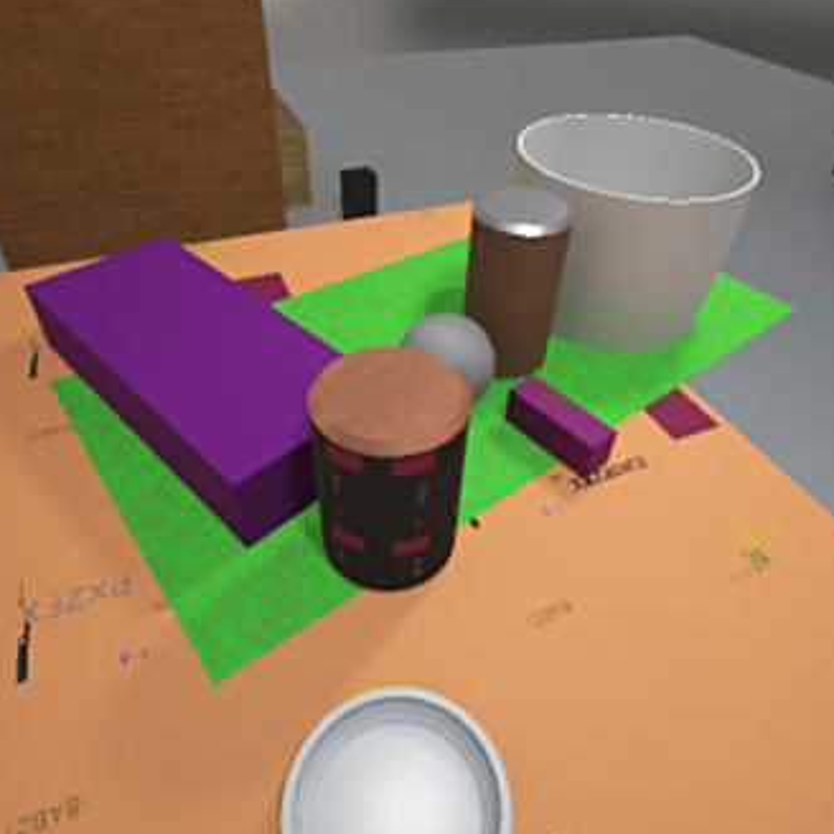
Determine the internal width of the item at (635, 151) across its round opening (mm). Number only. 173
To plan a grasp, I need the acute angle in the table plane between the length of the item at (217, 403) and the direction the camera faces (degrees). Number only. 47
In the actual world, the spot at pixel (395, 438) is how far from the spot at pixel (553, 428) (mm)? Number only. 164
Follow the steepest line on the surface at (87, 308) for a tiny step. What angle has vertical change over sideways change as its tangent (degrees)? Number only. 0
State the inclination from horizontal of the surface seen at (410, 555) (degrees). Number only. 90
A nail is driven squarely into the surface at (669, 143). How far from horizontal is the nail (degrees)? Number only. 0
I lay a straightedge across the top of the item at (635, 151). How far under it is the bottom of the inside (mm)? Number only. 124
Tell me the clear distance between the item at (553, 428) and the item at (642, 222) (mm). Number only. 86
